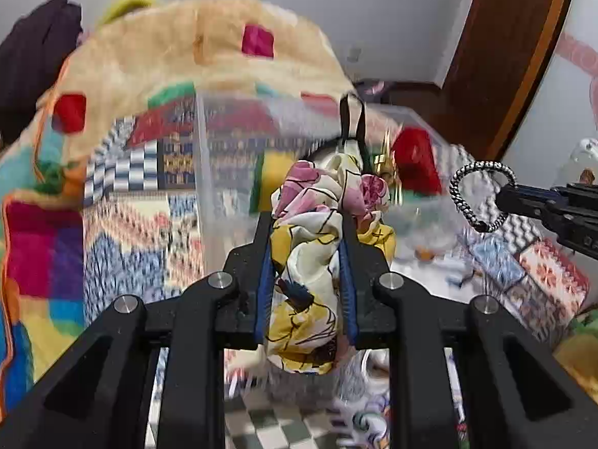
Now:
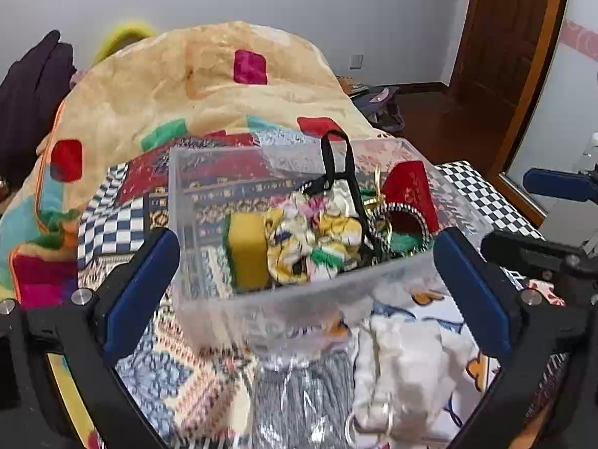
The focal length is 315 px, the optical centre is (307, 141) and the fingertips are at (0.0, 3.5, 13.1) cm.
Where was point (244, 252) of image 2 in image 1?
[271, 186]
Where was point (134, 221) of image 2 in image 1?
[147, 162]
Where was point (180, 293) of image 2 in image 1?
[207, 214]
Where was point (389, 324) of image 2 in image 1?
[402, 266]
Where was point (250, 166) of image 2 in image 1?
[262, 124]
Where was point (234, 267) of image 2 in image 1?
[257, 200]
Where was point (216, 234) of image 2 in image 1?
[230, 179]
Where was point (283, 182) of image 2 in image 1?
[294, 140]
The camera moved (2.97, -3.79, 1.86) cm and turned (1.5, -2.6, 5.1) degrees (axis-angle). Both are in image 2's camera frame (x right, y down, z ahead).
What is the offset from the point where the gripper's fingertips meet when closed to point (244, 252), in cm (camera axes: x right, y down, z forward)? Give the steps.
In image 1: (271, 186)
Lens distortion: too large to triangulate
Depth ~ 20.0 cm
Right of the camera ~ -4.3 cm
Down from the camera ~ 7.5 cm
Offset = (right, down, depth) - fingertips = (-4.3, 7.5, 20.0) - (0.0, 3.5, 13.1) = (-4.3, 4.0, 6.9) cm
If I closed now, would that point be between the fingertips? no
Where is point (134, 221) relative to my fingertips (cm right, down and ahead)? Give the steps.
In image 1: (147, 162)
Lens distortion: too large to triangulate
Depth ~ 27.6 cm
Right of the camera ~ -17.6 cm
Down from the camera ~ 8.1 cm
Offset = (right, down, depth) - fingertips = (-17.6, 8.1, 27.6) - (0.0, 3.5, 13.1) = (-17.6, 4.6, 14.5) cm
If I closed now, would that point be between the fingertips? no
